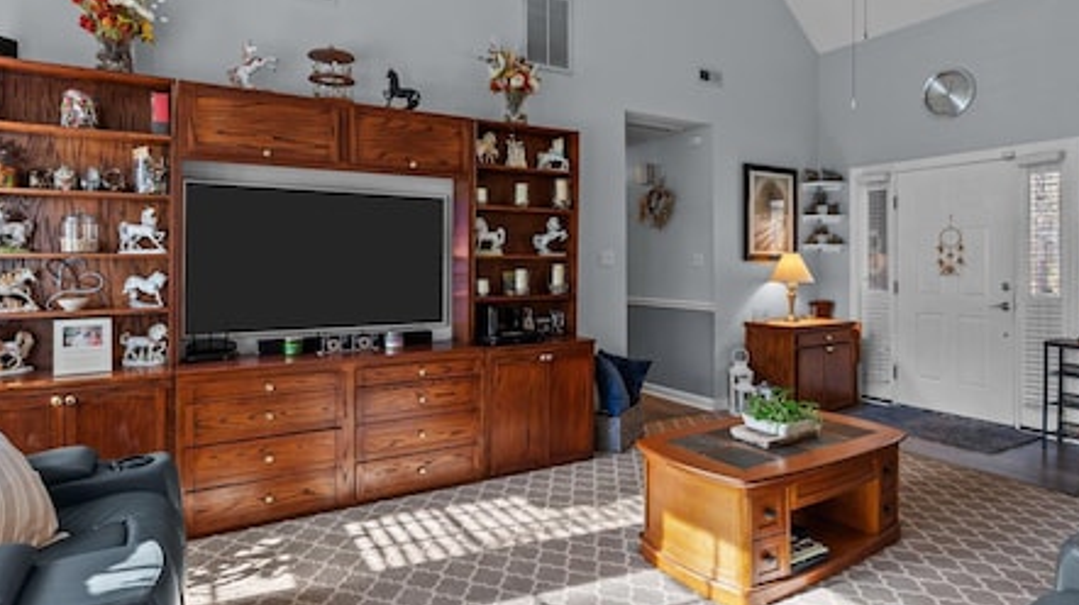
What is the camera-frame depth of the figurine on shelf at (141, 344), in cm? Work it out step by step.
Edges: (119, 343), (169, 343)
True span across the line of sight ≈ 24.5 cm
Span in pixels = 169 − 119 = 50 px
Focal length ≈ 680 px
Depth = focal length × true span ÷ span in pixels = 680 × 24.5 ÷ 50 = 333.2 cm
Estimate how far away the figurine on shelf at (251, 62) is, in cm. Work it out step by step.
Edges: (256, 44), (230, 85)
True span across the line of sight ≈ 25.7 cm
Span in pixels = √((256 − 230)² + (85 − 44)²) = 49 px
Depth = focal length × true span ÷ span in pixels = 680 × 25.7 ÷ 49 = 356.7 cm
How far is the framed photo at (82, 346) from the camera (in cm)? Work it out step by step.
Edges: (52, 348), (113, 348)
True span across the line of sight ≈ 28.1 cm
Span in pixels = 113 − 52 = 61 px
Depth = focal length × true span ÷ span in pixels = 680 × 28.1 ÷ 61 = 313.2 cm
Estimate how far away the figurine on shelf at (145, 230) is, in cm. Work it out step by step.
Edges: (118, 232), (166, 232)
True span across the line of sight ≈ 24.1 cm
Span in pixels = 166 − 118 = 48 px
Depth = focal length × true span ÷ span in pixels = 680 × 24.1 ÷ 48 = 341.4 cm
